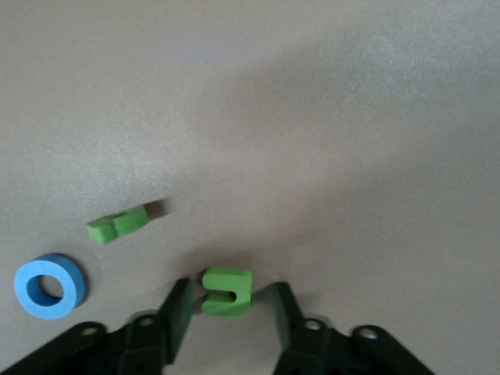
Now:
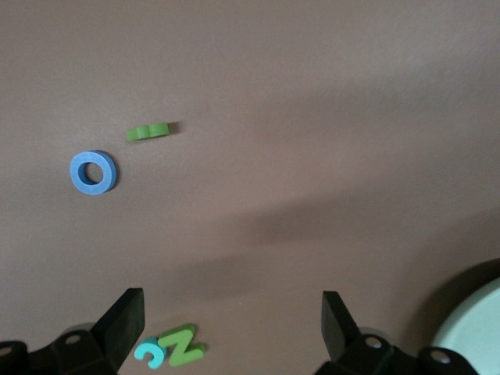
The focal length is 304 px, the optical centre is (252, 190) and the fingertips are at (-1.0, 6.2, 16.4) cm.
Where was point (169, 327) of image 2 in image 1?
out of view
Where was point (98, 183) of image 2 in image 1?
[58, 301]
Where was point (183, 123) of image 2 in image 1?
[168, 199]
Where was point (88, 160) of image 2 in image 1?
[39, 272]
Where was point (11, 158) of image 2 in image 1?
out of view
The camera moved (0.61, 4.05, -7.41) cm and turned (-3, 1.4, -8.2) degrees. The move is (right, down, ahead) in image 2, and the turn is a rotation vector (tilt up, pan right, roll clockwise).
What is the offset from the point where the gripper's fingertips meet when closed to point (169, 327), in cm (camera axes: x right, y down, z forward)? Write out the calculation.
Same point in image 1: out of view, so can't triangulate
Depth: about 26.5 cm
Right of the camera = (x - centre x) * depth / focal length = (169 - 252) * 26.5 / 304 = -7.2 cm
Down from the camera = (y - centre y) * depth / focal length = (327 - 190) * 26.5 / 304 = 11.9 cm
From the fingertips = (right, down, depth) - fingertips = (-7.2, 11.9, 26.5) - (-1.0, 6.2, 16.4) = (-6.2, 5.7, 10.1) cm
If I closed now, would that point be between the fingertips? no
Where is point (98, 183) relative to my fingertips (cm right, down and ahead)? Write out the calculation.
Same point in image 1: (58, 301)
Lens distortion: small
With the camera's turn undone = (58, 301) rotated by (3, -1.4, 8.2) degrees = (38, 256)
Parallax in y = 256 - 183 = 73 px
Pixels from centre = 256 - 190 = 66 px
Depth = (focal length * move down - pixels from centre * move ahead) / parallax = (304 * 4.05 - 66 * (-7.41)) / 73 = (1231.2 - (-489.06)) / 73 = 1720.26 / 73 = 23.6 cm
Right of the camera: about -12.1 cm
Down from the camera: about -0.6 cm
From the fingertips = (right, down, depth) - fingertips = (-12.1, -0.6, 23.6) - (-1.0, 6.2, 16.4) = (-11.1, -6.8, 7.2) cm
If I closed now, would that point be between the fingertips? no
